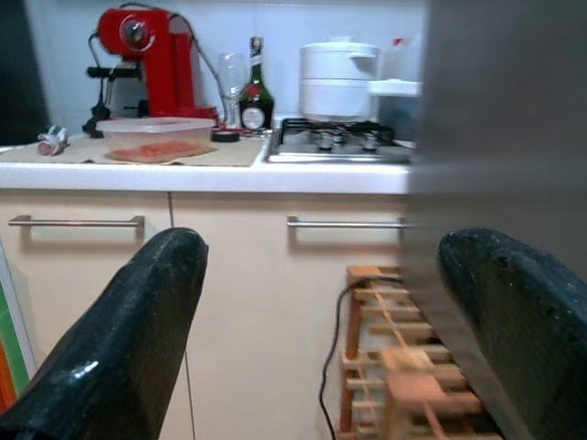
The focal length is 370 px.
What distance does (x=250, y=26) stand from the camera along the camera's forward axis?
1012 mm

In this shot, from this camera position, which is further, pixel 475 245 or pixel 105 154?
pixel 105 154

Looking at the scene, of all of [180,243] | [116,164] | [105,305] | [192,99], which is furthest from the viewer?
[192,99]

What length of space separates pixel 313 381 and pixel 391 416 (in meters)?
0.357

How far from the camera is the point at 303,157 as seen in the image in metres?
0.619

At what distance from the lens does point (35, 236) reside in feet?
1.978

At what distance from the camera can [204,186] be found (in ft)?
1.880

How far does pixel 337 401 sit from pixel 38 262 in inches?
23.36

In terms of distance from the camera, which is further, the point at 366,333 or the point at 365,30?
the point at 365,30

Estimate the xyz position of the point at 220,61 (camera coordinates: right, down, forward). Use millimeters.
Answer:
(-183, -387, 929)

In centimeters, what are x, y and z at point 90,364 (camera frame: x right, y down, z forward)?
(-3.0, 2.2, 5.5)

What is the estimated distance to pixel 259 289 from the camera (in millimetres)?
643

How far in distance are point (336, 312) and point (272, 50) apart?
0.745 meters

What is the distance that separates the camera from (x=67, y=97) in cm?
105.8

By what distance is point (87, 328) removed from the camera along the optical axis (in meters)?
0.060

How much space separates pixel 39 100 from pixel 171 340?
47.10 inches

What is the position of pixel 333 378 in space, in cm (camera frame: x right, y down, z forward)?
(7.5, 30.7, 70.6)

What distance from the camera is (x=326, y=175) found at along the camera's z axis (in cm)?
57.0

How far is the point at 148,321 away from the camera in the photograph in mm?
65

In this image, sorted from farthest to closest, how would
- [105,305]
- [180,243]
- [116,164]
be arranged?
[116,164] → [180,243] → [105,305]

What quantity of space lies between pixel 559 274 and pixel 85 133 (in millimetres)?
1014

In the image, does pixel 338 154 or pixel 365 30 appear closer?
pixel 338 154
